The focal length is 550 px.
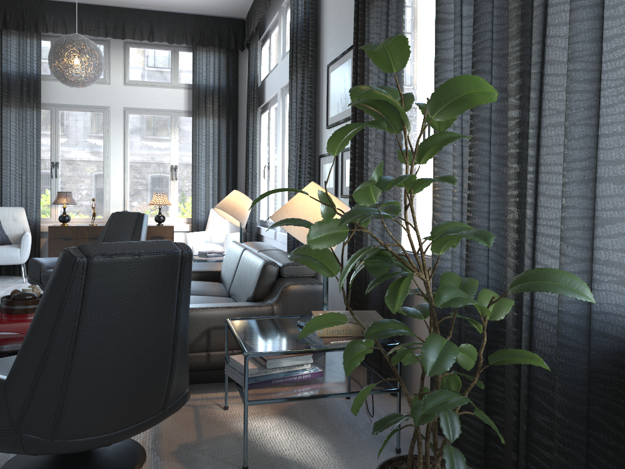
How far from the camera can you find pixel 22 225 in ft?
21.2

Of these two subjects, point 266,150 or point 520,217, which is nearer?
point 520,217

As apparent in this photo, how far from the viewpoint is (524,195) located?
171 cm

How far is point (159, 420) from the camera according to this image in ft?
5.98

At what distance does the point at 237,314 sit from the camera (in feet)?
8.60

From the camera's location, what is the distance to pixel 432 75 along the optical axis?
260 cm

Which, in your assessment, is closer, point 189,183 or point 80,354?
point 80,354

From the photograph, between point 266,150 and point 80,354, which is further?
point 266,150

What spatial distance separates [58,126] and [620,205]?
22.0 feet

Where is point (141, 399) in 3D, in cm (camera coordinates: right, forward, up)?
(-52, 171, -50)

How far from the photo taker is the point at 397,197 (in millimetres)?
2609

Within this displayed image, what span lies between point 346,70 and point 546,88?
2.16 metres

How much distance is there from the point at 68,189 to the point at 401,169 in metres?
5.45

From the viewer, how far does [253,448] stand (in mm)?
2119

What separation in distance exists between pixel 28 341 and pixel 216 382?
1.43m

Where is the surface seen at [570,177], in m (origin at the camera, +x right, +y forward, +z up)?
(0.69, 1.47, 0.15)

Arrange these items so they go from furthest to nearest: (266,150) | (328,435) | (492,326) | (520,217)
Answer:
(266,150) > (328,435) > (492,326) > (520,217)

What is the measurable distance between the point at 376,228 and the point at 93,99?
5.32 m

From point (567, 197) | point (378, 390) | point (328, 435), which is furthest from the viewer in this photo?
point (328, 435)

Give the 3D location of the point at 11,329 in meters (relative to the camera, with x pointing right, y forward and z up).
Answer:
(-1.53, 2.82, -0.48)

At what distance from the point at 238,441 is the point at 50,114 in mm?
5849

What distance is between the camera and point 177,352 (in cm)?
174

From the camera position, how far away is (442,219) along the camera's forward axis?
2.19 m
